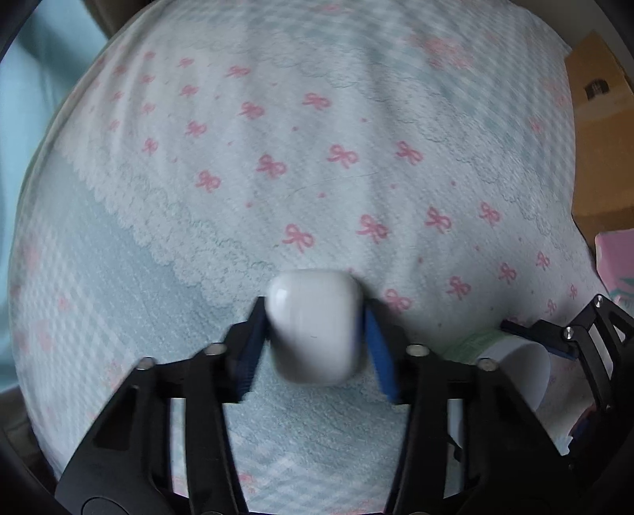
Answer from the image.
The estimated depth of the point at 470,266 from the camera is 9.7 cm.
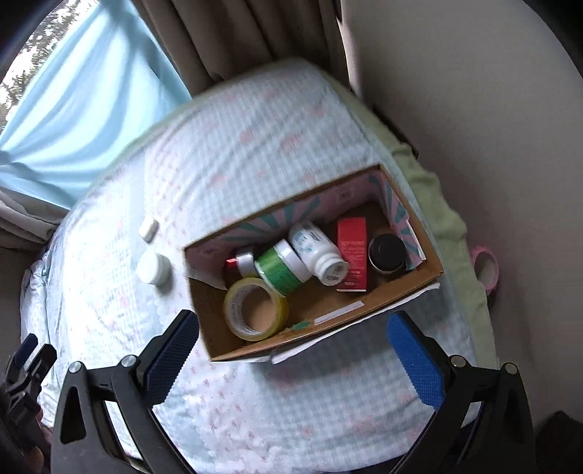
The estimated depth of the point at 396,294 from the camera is 22.9 cm.
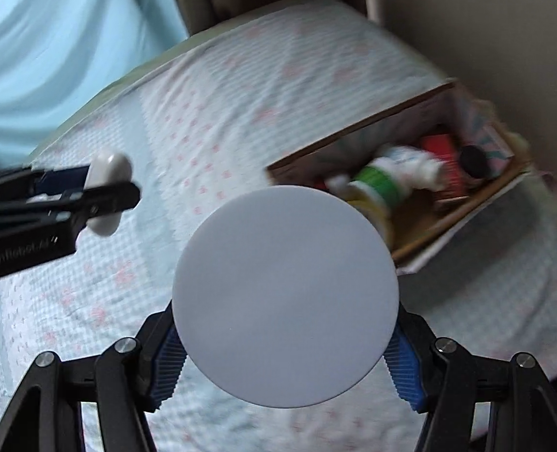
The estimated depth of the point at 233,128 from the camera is 51.3 cm.
